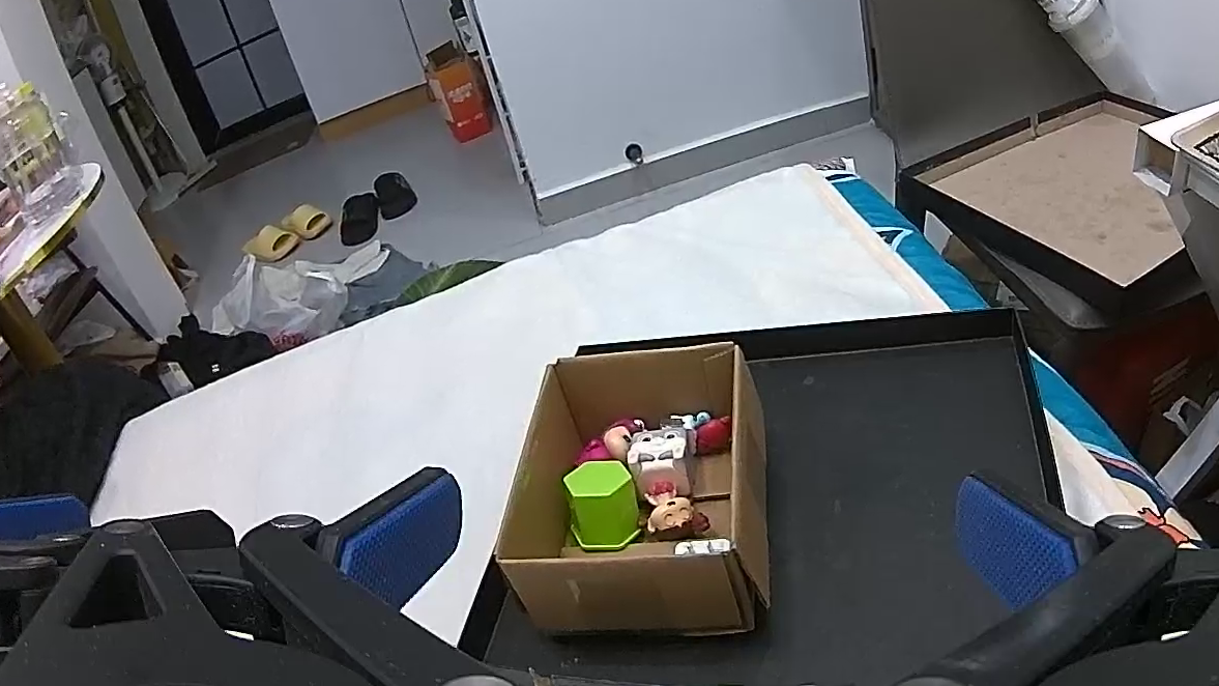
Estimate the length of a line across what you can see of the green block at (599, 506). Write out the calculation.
Actual span ≈ 5.3 cm
Edge pixels: (568, 511), (638, 500)
Span in pixels = sqrt((638 - 568)^2 + (511 - 500)^2) = 71 px
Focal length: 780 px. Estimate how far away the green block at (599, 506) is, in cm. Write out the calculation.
Depth = focal length * actual span / span in pixels = 780 * 5.3 / 71 = 58.2 cm
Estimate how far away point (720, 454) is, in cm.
62.6
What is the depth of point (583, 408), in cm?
64.5
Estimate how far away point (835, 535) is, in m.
0.55
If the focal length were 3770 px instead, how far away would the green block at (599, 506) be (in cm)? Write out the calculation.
Depth = focal length * actual span / span in pixels = 3770 * 5.3 / 71 = 281.4 cm
